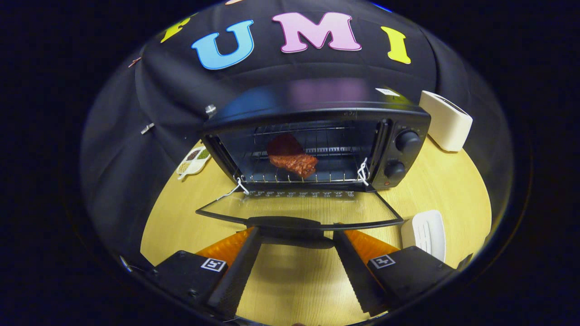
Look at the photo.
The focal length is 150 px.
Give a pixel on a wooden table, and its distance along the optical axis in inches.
(181, 213), 12.9 inches

